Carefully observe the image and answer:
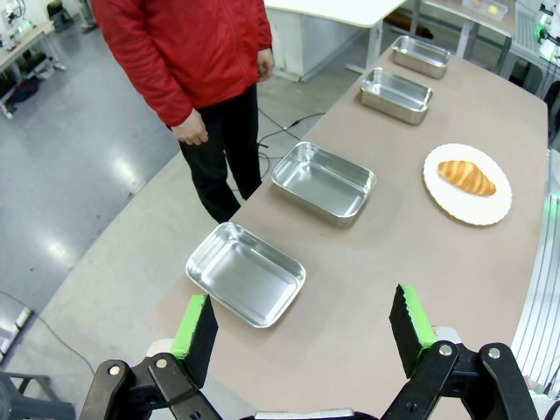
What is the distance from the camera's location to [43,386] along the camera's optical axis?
3.732ft

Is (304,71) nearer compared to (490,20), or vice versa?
(490,20)

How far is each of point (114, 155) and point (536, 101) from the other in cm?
246.5

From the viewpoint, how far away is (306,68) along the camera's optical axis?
224.0cm

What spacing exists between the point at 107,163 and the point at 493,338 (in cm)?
235.8

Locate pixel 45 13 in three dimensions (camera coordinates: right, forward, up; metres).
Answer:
(-4.059, 3.559, 3.483)

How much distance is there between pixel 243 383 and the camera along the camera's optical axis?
0.46 m

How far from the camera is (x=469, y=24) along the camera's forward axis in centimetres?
135.8

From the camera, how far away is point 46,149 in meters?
2.25

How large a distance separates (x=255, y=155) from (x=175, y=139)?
3.306 feet

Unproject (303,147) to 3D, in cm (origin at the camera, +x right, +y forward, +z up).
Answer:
(4.7, 64.6, 13.9)

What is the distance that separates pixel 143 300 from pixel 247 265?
1.19m

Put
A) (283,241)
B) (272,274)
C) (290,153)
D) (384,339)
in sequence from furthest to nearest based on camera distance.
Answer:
(290,153), (283,241), (272,274), (384,339)

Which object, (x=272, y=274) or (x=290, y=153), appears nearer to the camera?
(x=272, y=274)

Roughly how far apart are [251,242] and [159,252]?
125.0 cm

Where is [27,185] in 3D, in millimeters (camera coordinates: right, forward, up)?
(-2100, 2037, 239)

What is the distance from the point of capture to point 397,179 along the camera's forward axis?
650 mm

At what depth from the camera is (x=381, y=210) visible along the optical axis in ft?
2.01

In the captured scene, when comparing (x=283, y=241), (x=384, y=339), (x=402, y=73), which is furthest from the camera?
(x=402, y=73)

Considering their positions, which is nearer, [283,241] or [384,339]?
[384,339]

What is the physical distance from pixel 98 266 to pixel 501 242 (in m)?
1.87

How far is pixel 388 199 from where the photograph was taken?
62.5cm

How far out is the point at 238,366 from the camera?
0.48 m
